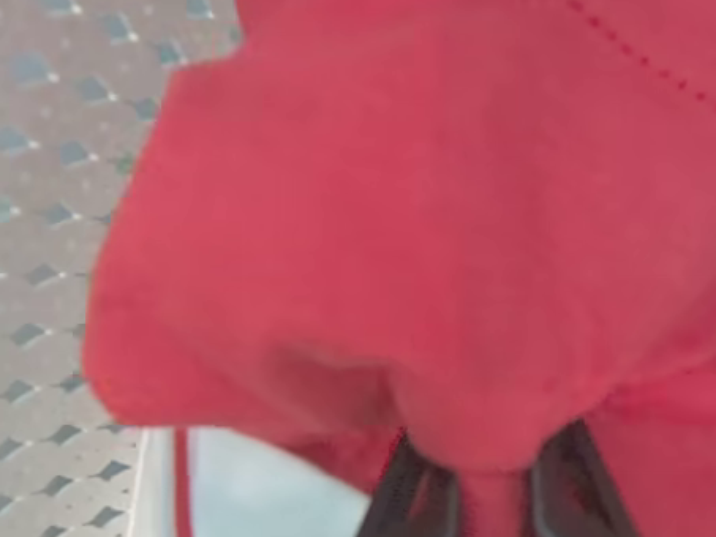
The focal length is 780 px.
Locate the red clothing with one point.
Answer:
[482, 196]

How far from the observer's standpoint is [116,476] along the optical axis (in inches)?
8.64

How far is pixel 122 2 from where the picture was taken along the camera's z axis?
0.171 metres

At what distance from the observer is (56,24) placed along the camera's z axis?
162 millimetres

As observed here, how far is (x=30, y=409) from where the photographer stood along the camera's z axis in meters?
0.188

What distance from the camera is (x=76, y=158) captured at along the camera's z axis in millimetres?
180

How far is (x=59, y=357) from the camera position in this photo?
0.628 ft

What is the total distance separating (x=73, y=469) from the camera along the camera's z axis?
0.205m
